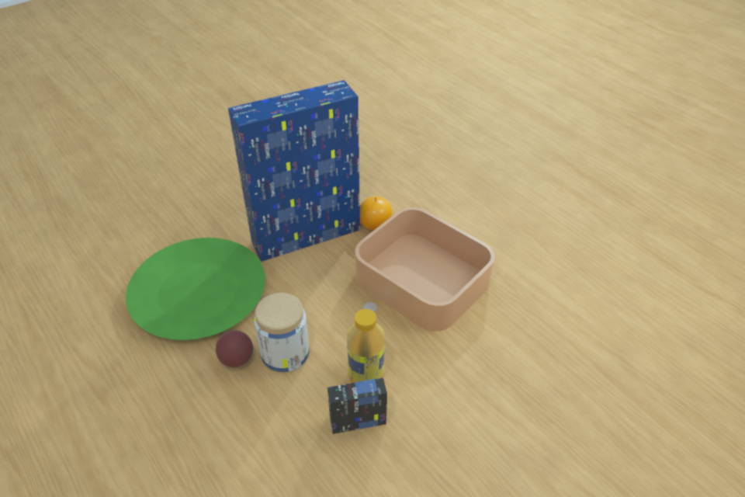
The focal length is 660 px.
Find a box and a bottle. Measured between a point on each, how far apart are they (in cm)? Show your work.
Box: at (358, 405), depth ≈ 89.6 cm
Bottle: at (365, 348), depth ≈ 91.9 cm
Difference in the image plane ≈ 7.5 cm
Depth difference = 91.9 - 89.6 = 2.3 cm
Straight-line distance = √(difference in the image plane² + depth difference²) = √(7.5² + 2.3²) = 7.8 cm
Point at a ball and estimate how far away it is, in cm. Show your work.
Pixel: (234, 349)
Opposite edges: (216, 349), (252, 349)
Apparent size = 252 - 216 = 36 px
Physical size ≈ 5.4 cm
Distance from the camera = focal length × physical size / apparent size = 660 × 5.4 / 36 = 99.0 cm
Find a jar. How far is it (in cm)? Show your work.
Pixel: (282, 331)
Opposite edges: (277, 293), (285, 371)
Apparent size = √((285 - 277)² + (371 - 293)²) = 78 px
Physical size ≈ 12.2 cm
Distance from the camera = focal length × physical size / apparent size = 660 × 12.2 / 78 = 103.2 cm
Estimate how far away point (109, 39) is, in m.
1.763
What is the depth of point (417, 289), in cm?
112.7
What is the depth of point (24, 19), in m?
1.842
